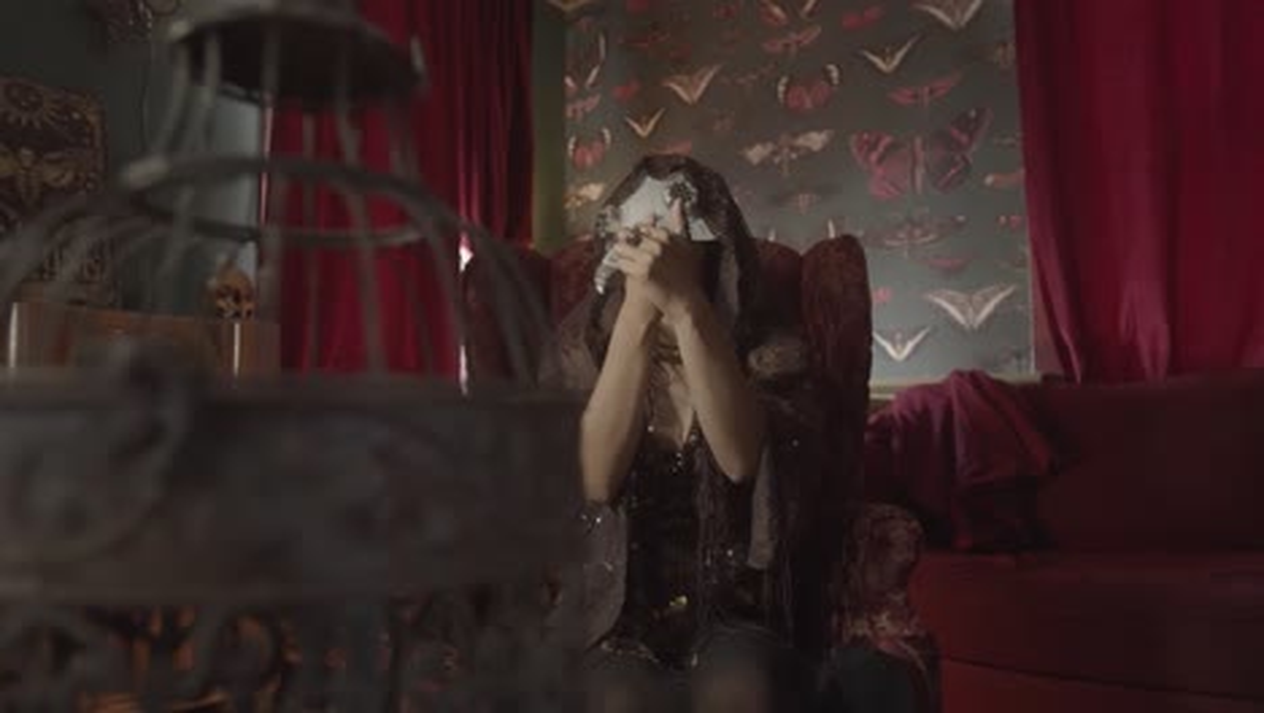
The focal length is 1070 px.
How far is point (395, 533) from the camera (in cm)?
81.9
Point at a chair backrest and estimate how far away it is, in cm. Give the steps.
Location: (790, 295)
Opposite edges: (465, 284), (871, 344)
Size in the image = √((871 − 465)² + (344 − 284)²) = 410 px
Real size ≈ 72.0 cm
Depth = focal length × real size ÷ size in the image = 1070 × 72.0 ÷ 410 = 187.9 cm
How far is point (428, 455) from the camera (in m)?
0.83
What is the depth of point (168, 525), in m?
0.79
